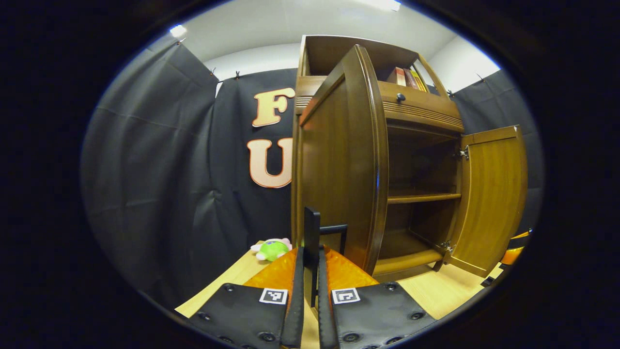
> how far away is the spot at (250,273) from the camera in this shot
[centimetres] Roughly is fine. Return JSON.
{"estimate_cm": 49}
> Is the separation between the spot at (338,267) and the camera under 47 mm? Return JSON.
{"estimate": false}
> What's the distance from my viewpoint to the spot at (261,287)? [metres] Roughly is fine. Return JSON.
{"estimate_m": 0.07}
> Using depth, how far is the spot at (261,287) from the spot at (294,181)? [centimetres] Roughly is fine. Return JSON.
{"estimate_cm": 33}
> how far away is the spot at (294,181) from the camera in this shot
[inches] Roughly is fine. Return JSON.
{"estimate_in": 15}
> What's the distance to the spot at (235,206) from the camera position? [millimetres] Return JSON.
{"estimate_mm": 927}
